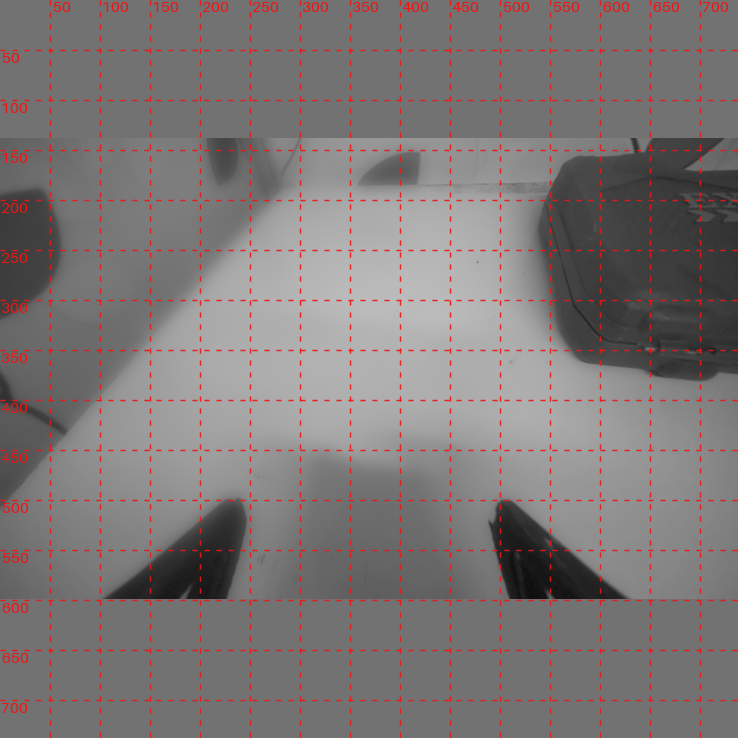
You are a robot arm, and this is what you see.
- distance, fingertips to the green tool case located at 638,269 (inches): 7.6
